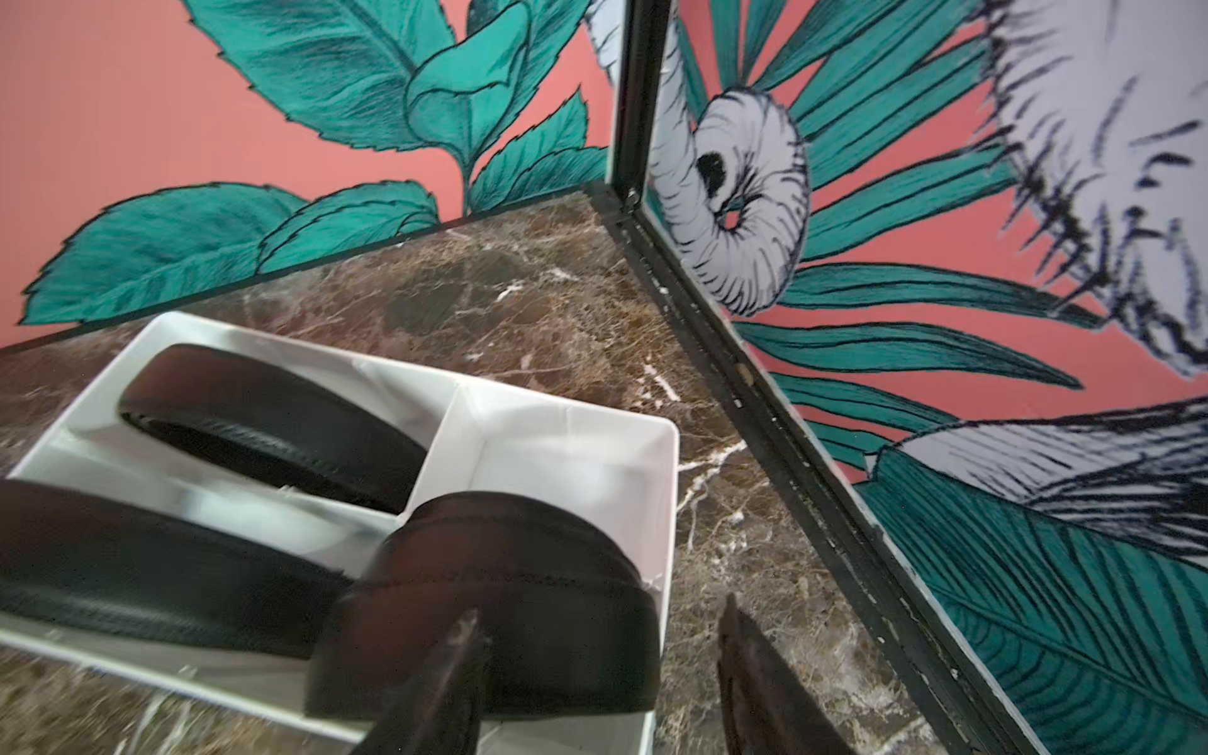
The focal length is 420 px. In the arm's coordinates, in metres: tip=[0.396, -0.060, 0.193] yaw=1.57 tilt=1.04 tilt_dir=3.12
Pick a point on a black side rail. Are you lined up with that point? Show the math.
Black side rail: pixel (767, 419)
Spot straight below the gripper: (589, 663)
Offset right in the image ≈ 0.146 m
Offset up in the image ≈ 0.164 m
Image right, in the arm's axes = (cos(yaw), sin(yaw)) = (cos(1.57), sin(1.57)) = (0.001, 1.000)
Image up, in the arm's axes = (-sin(yaw), cos(yaw)) = (-1.000, 0.001)
Move = offset right × image right + offset up × image up = 0.146 × (0.001, 1.000) + 0.164 × (-1.000, 0.001) = (-0.164, 0.146) m
New position = tip + move = (0.396, -0.060) + (-0.164, 0.146) = (0.232, 0.086) m
Distance to move = √((-0.164)² + 0.146²) = 0.220 m
Lined up (within 0.02 m)? 0.220 ≥ 0.02, so no
